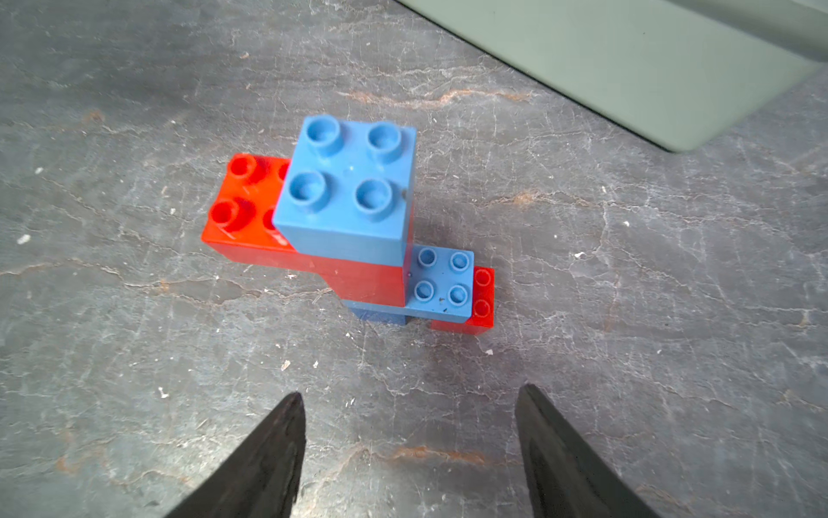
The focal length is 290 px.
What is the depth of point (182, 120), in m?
0.26
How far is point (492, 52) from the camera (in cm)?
27.6
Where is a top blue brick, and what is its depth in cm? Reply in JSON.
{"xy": [343, 209], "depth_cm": 7.1}
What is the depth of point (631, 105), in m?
0.23
